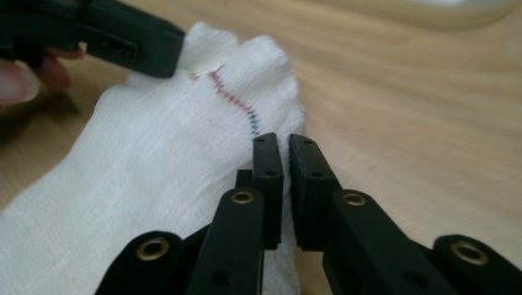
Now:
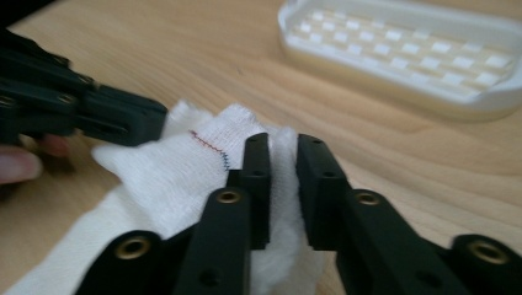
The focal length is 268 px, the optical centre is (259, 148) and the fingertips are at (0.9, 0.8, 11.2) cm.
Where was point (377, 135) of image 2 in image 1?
[362, 49]
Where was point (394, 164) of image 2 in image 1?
[379, 72]
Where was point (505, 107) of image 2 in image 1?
[498, 5]
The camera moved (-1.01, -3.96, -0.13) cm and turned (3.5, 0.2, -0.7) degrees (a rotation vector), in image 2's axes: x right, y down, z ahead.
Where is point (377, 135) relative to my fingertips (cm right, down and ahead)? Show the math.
Same point in image 1: (362, 49)
Lens distortion: small
Without the rotation = (362, 49) rotated by (-3.5, -0.2, 0.7) degrees = (360, 69)
Shift in y = 69 − 135 = -66 px
Pixels from centre = 69 − 148 = -79 px
Depth = (focal length × move down − pixels from centre × move ahead) / shift = (268 × (-3.96) − (-79) × (-0.13)) / (-66) = (-1061.28 − 10.27) / (-66) = -1071.55 / (-66) = 16.2 cm
Right of the camera = (x − centre x) × depth / focal length = (377 − 259) × 16.2 / 268 = 7.1 cm
Down from the camera = (y − centre y) × depth / focal length = (135 − 148) × 16.2 / 268 = -0.8 cm
From the fingertips = (right, down, depth) − fingertips = (7.1, -0.8, 16.2) − (0.9, 0.8, 11.2) = (6.2, -1.6, 5.0) cm
If I closed now, would that point be between the fingertips? no
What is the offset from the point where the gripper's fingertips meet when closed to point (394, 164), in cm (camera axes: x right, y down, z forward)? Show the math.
Same point in image 1: (379, 72)
Lens distortion: small
Without the rotation = (379, 72) rotated by (-3.5, -0.2, 0.7) degrees = (377, 91)
Shift in y = 91 − 164 = -73 px
Pixels from centre = 91 − 148 = -57 px
Depth = (focal length × move down − pixels from centre × move ahead) / shift = (268 × (-3.96) − (-57) × (-0.13)) / (-73) = (-1061.28 − 7.41) / (-73) = -1068.69 / (-73) = 14.6 cm
Right of the camera = (x − centre x) × depth / focal length = (394 − 259) × 14.6 / 268 = 7.4 cm
Down from the camera = (y − centre y) × depth / focal length = (164 − 148) × 14.6 / 268 = 0.9 cm
From the fingertips = (right, down, depth) − fingertips = (7.4, 0.9, 14.6) − (0.9, 0.8, 11.2) = (6.5, 0.1, 3.4) cm
If I closed now, would that point be between the fingertips? no
